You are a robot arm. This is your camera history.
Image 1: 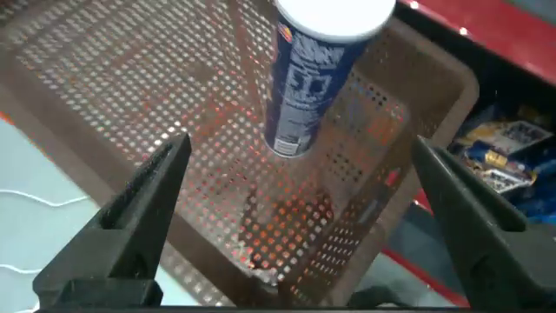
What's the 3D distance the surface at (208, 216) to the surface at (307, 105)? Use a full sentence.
Between the surface at (208, 216) and the surface at (307, 105), the distance is 179mm.
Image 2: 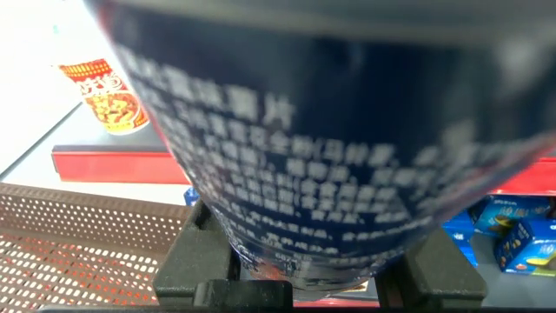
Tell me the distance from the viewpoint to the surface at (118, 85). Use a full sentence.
The depth of the surface at (118, 85) is 340mm.
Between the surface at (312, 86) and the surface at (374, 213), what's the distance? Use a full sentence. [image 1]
A string stretched from the surface at (312, 86) to the surface at (374, 213) would measure 143mm.
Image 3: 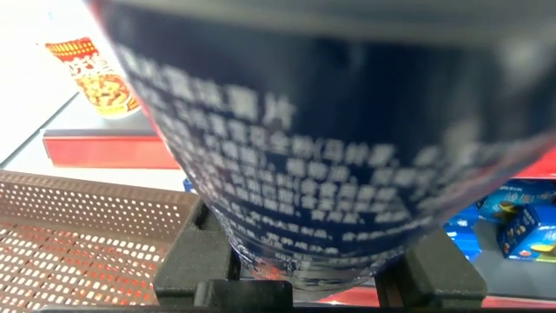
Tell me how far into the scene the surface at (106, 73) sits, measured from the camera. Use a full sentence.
Seen from the camera, the surface at (106, 73) lies at a depth of 329mm.
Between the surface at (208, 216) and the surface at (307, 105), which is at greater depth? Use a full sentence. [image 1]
Of the pair the surface at (208, 216) and the surface at (307, 105), the one farther out is the surface at (208, 216).
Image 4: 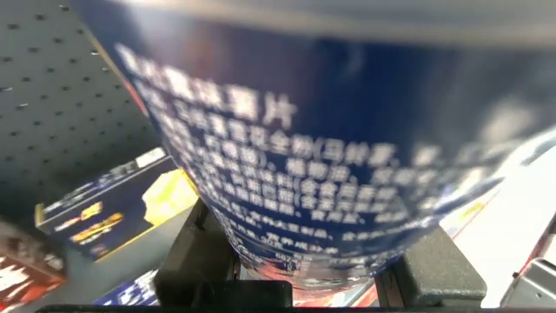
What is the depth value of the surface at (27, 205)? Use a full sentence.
The camera is separated from the surface at (27, 205) by 339mm.
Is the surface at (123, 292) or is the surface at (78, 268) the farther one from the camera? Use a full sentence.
Of the two, the surface at (123, 292) and the surface at (78, 268), the farther is the surface at (78, 268).
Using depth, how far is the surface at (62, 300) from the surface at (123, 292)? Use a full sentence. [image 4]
Taking depth into account, the surface at (62, 300) and the surface at (123, 292) are 130mm apart.
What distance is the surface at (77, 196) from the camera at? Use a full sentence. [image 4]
Along the camera's viewing axis, the surface at (77, 196) is 292mm out.
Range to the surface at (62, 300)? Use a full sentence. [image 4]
Seen from the camera, the surface at (62, 300) lies at a depth of 321mm.
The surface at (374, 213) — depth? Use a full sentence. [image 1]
Measured from the camera, the surface at (374, 213) is 283mm away.
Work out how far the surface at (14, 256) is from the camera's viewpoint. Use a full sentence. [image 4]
The distance between the camera and the surface at (14, 256) comes out to 283mm.
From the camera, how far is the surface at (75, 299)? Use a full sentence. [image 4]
The surface at (75, 299) has a depth from the camera of 320mm.
